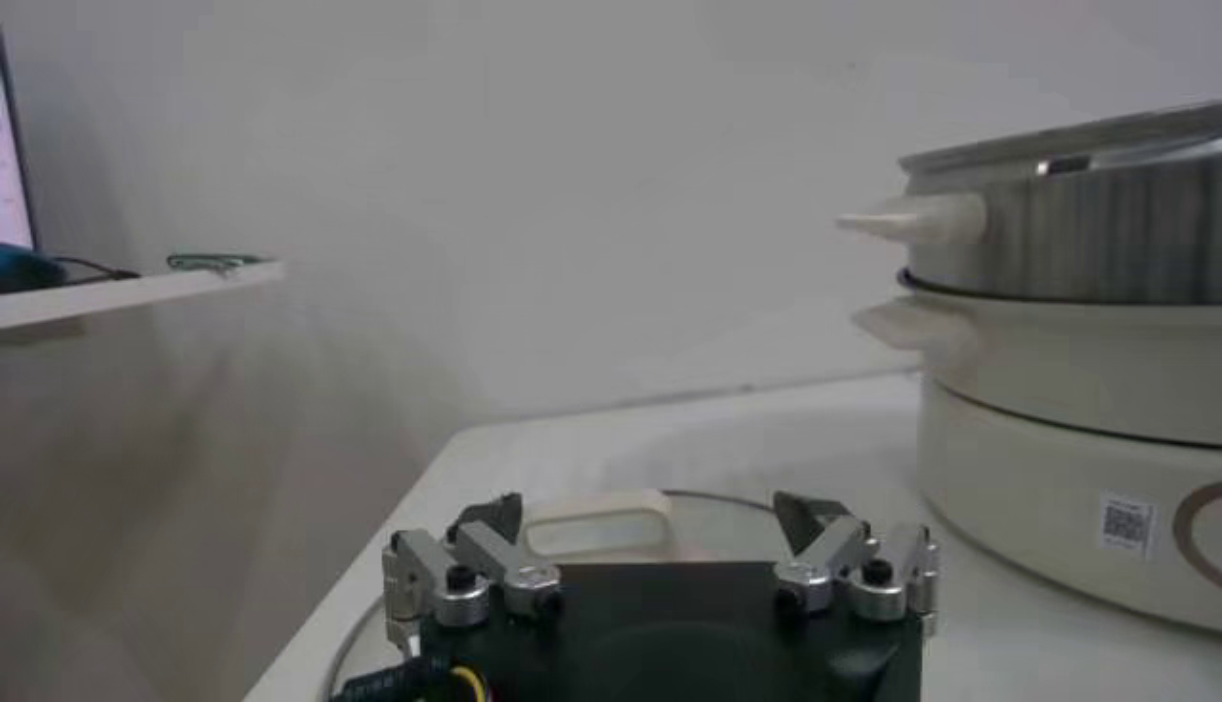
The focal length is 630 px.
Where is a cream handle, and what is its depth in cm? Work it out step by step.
Pixel: (923, 220)
Edges: (839, 226), (986, 217)
Apparent span = sqrt((986 - 839)^2 + (226 - 217)^2) = 147 px
Real span ≈ 7.6 cm
Distance = focal length * real span / apparent span = 630 * 7.6 / 147 = 32.6 cm
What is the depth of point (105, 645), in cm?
78.9
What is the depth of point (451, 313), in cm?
68.7
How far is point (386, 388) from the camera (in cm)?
70.8
